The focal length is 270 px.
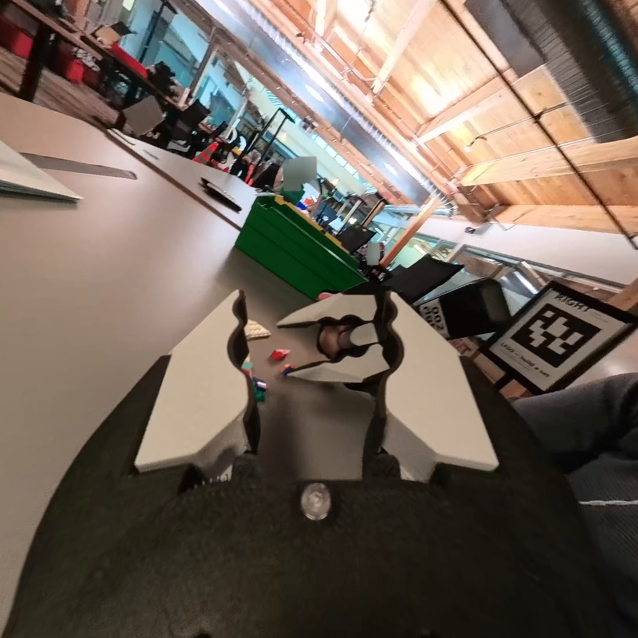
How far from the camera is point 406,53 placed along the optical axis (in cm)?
408.2

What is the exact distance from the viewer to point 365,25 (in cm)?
418.2

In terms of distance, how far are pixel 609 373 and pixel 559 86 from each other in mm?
2591

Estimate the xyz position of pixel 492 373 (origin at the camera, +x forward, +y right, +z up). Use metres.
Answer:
(3.735, 2.418, -0.758)

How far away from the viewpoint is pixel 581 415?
0.348m

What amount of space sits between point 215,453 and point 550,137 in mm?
4182

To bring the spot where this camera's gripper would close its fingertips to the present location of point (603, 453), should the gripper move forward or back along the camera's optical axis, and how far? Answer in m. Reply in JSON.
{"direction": "forward", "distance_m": 0.164}

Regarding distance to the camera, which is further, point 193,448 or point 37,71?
point 37,71

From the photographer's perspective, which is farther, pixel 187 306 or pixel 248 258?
pixel 248 258

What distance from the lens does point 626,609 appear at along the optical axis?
223 millimetres

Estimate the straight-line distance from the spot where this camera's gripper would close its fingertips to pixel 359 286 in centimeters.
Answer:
10.2

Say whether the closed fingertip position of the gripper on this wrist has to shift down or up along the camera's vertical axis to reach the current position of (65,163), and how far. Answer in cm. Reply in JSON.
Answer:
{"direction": "up", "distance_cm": 17.7}

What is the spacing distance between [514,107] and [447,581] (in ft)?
16.969

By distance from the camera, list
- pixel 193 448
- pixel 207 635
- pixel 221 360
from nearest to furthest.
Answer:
1. pixel 207 635
2. pixel 193 448
3. pixel 221 360

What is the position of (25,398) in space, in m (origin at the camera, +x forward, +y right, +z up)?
(0.122, -0.134, -0.036)

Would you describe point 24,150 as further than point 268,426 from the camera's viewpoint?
Yes

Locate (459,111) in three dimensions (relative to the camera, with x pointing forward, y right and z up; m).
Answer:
(3.893, 2.042, 3.018)

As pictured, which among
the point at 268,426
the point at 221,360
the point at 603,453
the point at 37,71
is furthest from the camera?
the point at 37,71

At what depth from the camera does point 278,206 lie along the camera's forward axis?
0.659 metres

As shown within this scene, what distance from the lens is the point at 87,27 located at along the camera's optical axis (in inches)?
177.10

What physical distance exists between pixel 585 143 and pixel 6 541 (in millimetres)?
4927

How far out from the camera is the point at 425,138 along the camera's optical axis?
16.263 ft

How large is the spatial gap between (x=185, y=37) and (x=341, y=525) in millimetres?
7658

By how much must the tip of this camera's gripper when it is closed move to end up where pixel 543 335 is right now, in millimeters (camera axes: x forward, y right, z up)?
(670, 690, -65)

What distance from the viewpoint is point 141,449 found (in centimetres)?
6.2

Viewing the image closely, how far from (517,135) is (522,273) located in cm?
216.9

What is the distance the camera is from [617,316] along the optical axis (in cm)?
71.9
